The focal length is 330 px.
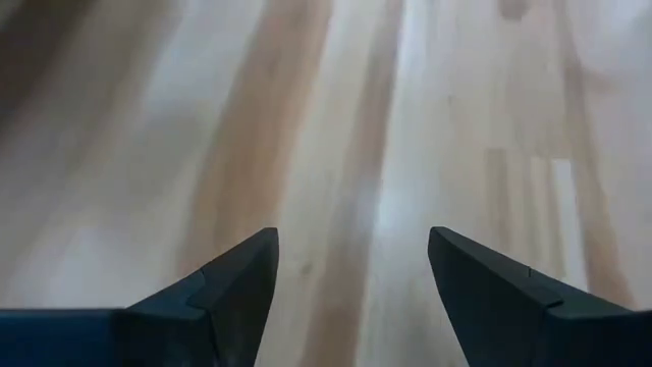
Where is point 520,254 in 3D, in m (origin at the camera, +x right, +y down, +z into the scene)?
(0.081, 0.029, 0.138)

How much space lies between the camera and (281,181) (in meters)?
0.157

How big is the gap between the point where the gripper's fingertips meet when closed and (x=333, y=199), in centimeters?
4.5

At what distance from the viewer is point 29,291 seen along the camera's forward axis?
14.0 cm

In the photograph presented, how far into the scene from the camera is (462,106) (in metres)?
0.170

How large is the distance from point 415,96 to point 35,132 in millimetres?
203

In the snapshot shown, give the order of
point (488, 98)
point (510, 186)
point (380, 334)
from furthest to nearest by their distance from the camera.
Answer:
point (488, 98)
point (510, 186)
point (380, 334)

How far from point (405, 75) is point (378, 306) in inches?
4.75

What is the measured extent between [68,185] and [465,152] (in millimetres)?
194

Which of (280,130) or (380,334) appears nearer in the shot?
(380,334)

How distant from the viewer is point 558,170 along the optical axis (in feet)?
0.502

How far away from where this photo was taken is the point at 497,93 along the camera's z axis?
0.173 metres

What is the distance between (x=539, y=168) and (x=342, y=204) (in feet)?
0.309

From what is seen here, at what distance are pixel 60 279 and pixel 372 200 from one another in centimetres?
14.0

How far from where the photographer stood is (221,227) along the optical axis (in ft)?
0.486

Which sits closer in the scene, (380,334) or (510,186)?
(380,334)

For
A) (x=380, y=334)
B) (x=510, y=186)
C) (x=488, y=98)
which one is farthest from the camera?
(x=488, y=98)

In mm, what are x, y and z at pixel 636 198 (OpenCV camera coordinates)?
(138, 5, 146)

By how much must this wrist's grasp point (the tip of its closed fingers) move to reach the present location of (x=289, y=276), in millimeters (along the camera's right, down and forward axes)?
(-26, 19, 29)

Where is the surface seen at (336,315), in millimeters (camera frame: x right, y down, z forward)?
(3, 51, 131)

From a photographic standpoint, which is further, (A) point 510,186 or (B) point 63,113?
(B) point 63,113

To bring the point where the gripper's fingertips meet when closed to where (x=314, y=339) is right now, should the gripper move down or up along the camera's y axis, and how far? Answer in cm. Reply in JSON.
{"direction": "down", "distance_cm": 4.1}

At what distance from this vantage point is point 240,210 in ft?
0.496

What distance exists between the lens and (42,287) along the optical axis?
0.140 metres

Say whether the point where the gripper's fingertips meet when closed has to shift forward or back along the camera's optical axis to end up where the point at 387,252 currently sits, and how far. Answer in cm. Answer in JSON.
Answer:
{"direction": "forward", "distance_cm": 3.1}

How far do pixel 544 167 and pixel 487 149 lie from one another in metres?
0.027

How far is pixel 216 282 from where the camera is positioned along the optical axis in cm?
6.7
